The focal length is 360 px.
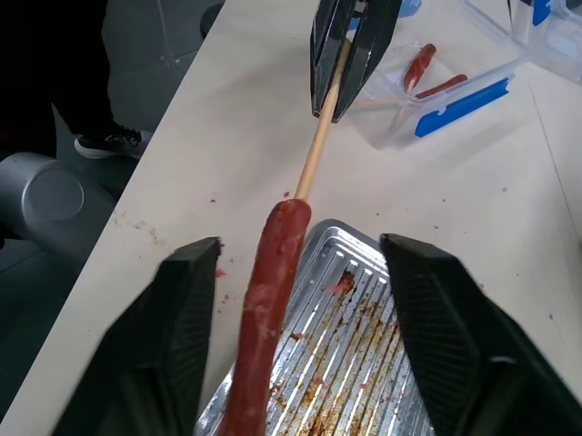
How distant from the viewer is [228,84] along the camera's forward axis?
33.5 centimetres

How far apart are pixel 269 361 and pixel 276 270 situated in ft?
0.072

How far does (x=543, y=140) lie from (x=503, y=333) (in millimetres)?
440

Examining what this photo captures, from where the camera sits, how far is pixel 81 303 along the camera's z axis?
212mm

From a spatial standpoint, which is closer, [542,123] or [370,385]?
[370,385]

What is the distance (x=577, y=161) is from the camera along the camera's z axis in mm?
397

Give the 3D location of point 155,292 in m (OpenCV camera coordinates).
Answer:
(-0.026, 0.015, 0.071)

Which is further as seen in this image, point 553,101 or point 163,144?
point 553,101

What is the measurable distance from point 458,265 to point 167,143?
0.258 m

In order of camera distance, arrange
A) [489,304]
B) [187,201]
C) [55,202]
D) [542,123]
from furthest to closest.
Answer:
[542,123], [55,202], [187,201], [489,304]

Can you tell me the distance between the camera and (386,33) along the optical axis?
141mm

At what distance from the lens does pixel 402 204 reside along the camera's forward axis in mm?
308

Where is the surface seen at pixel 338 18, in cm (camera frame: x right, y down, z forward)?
(2.1, -7.6, 13.7)

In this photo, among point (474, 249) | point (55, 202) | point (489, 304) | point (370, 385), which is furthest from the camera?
point (55, 202)

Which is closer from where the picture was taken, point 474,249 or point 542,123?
point 474,249

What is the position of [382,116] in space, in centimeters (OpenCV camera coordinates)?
(9.8, -10.0, 36.0)

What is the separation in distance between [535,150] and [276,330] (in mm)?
421

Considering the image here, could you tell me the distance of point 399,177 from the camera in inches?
12.77

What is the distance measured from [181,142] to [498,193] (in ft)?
0.971

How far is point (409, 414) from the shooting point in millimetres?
220

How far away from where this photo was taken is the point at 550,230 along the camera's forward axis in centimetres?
33.3

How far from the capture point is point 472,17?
0.397m

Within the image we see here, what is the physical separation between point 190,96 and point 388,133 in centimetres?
18.8
